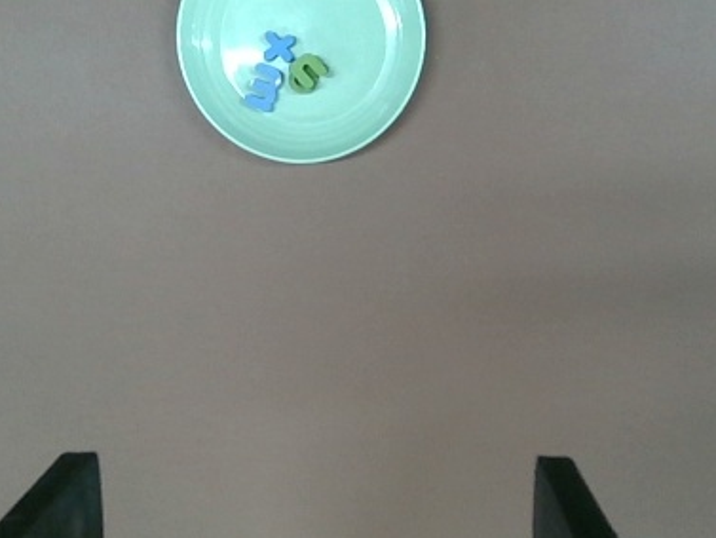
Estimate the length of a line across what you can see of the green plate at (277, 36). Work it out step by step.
Physical size ~ 19.9 cm
Endpoints: (177, 36), (424, 36)
Size in the image = 424 - 177 = 247 px
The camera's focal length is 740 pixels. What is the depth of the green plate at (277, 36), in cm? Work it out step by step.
Depth = focal length * physical size / size in the image = 740 * 19.9 / 247 = 59.6 cm
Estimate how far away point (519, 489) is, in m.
0.665
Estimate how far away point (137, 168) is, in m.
0.630
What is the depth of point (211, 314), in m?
0.648
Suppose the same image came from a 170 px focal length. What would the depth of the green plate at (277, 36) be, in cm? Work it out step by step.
Depth = focal length * physical size / size in the image = 170 * 19.9 / 247 = 13.7 cm
